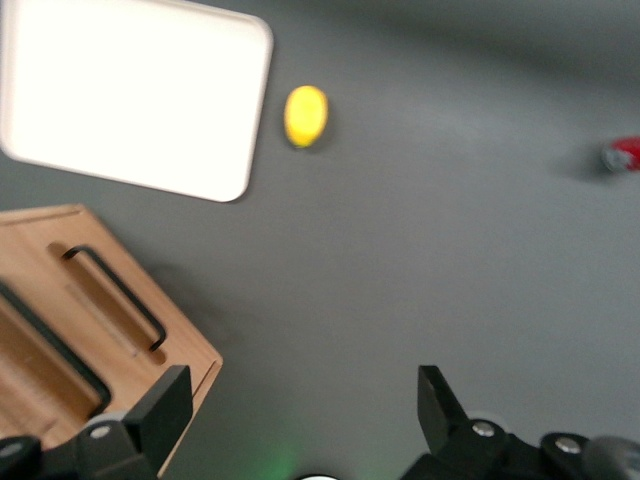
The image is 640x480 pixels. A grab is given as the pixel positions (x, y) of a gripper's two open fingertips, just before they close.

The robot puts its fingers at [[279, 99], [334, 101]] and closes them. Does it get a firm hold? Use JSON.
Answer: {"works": true}

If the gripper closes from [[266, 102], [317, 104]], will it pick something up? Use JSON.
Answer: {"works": false, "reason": "finger_hits_object"}

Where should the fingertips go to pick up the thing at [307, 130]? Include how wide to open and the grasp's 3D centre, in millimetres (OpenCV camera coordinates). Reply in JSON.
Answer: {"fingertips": [[281, 118], [331, 118]], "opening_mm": 74, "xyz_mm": [-27, -180, 568]}

